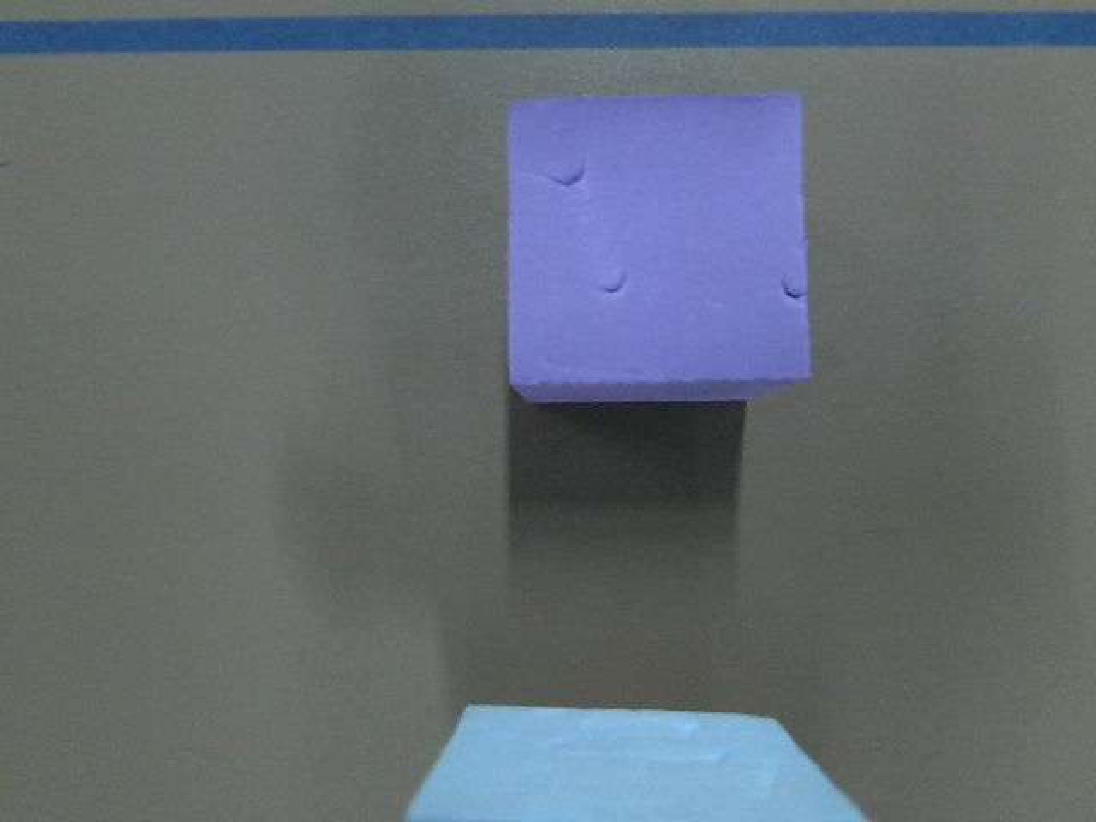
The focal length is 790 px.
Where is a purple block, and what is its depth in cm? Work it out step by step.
Location: (660, 240)
Edge pixels: (509, 251), (805, 246)
Apparent span = √((805 - 509)² + (251 - 246)²) = 296 px
Real span ≈ 6.0 cm
Depth = focal length × real span / apparent span = 790 × 6.0 / 296 = 16.0 cm
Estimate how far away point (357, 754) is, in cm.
21.8
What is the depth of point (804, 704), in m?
0.214
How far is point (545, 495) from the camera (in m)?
0.219
